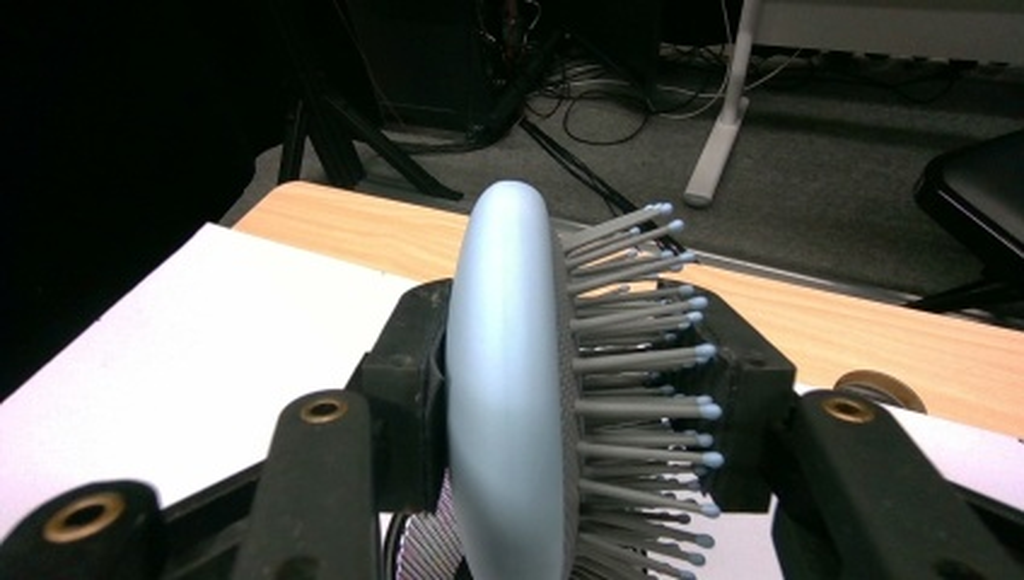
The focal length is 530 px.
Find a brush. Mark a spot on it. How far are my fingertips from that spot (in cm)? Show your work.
Where the fingertips would meet: at (552, 320), depth ≈ 11.2 cm
Brush: at (588, 344), depth ≈ 9.0 cm
Ahead = object depth - fingertip depth = 9.0 - 11.2 = -2.2 cm
Right of the fingertips ≈ 0.4 cm
Down from the fingertips ≈ 0.3 cm
Total distance = √(ahead² + right² + down²) = √((-2.2)² + 0.4² + 0.3²) = 2.3 cm
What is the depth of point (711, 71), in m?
1.79
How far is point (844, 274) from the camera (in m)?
1.17
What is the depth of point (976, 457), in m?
0.27
